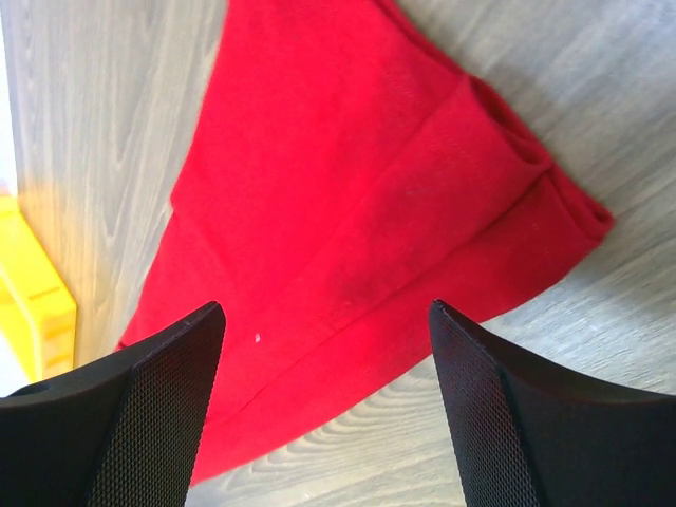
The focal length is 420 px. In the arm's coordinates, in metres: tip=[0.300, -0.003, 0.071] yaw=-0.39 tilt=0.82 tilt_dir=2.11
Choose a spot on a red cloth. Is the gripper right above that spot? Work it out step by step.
Red cloth: pixel (360, 184)
Going straight down, the gripper lands at: (400, 265)
Offset right in the picture ≈ -0.026 m
Offset up in the picture ≈ 0.032 m
Picture right, in the arm's axes = (cos(yaw), sin(yaw)) = (cos(-0.39), sin(-0.39)) = (0.925, -0.380)
Picture up, in the arm's axes = (-sin(yaw), cos(yaw)) = (0.380, 0.925)
Move = offset right * picture right + offset up * picture up = -0.026 * (0.925, -0.380) + 0.032 * (0.380, 0.925) = (-0.012, 0.039) m
New position = tip + move = (0.300, -0.003) + (-0.012, 0.039) = (0.288, 0.036) m
Distance to move = sqrt((-0.012)^2 + 0.039^2) = 0.041 m
Lined up (within 0.02 m)? 0.041 >= 0.02, so no
